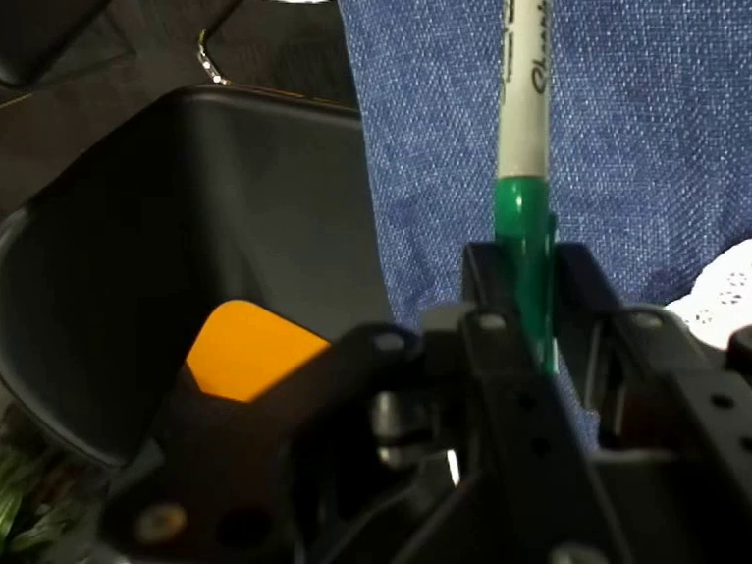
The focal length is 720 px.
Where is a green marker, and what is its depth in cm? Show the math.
Position in the image: (520, 201)
Opposite edges: (500, 114), (548, 114)
Size in pixels = 548 - 500 = 48 px
Physical size ≈ 1.1 cm
Depth = focal length × physical size / size in pixels = 720 × 1.1 / 48 = 16.5 cm
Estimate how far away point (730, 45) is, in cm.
37.9
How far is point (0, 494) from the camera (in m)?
1.703
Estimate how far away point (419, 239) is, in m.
0.544
